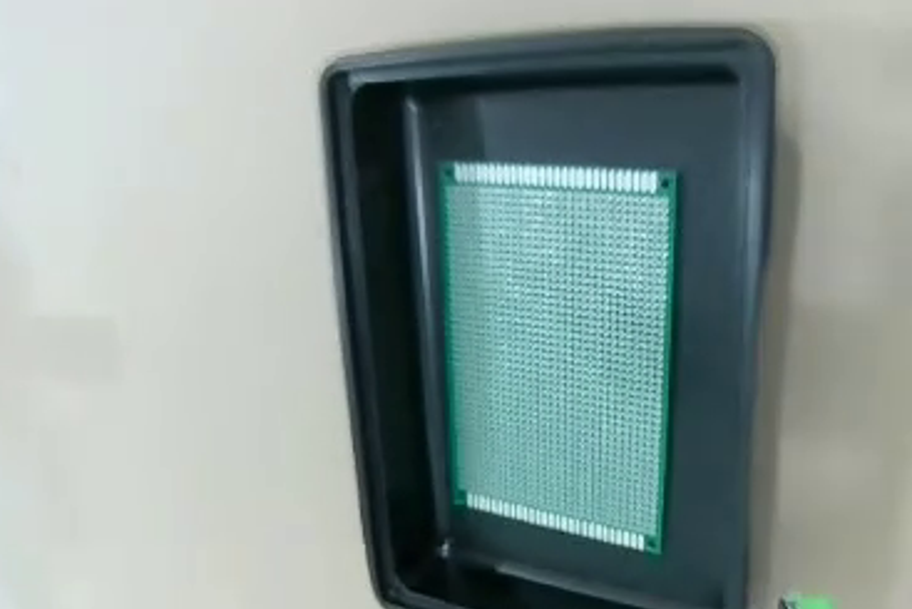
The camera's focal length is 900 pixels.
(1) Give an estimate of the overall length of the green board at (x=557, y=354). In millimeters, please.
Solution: 120
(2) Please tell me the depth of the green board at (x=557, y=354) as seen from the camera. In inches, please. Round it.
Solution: 11
